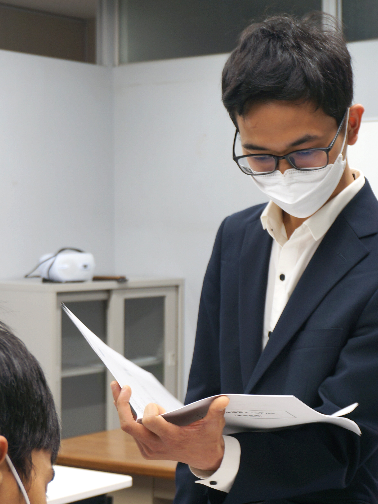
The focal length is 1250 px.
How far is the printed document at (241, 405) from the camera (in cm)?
168.9
